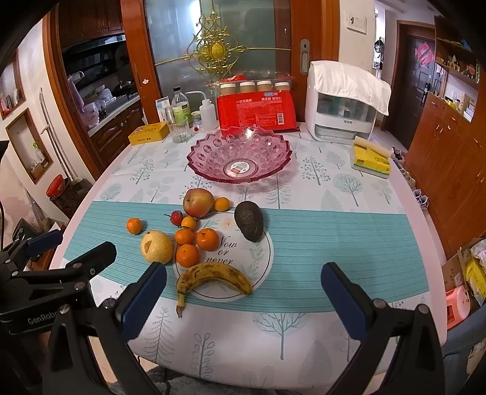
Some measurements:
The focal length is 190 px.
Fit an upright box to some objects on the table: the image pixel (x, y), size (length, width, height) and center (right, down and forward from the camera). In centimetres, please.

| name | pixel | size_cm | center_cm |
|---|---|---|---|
| yellow pear | [156, 246] | [6.5, 5.5, 5.8] | [-16.8, 10.3, 33.1] |
| orange tangerine | [187, 255] | [4.2, 4.0, 3.5] | [-10.3, 11.4, 33.0] |
| orange tangerine | [207, 239] | [4.1, 3.9, 3.8] | [-6.7, 8.7, 35.1] |
| avocado | [248, 216] | [7.0, 5.0, 5.3] | [1.5, 5.1, 36.7] |
| red apple | [197, 202] | [6.8, 4.3, 6.5] | [-9.6, 2.0, 39.7] |

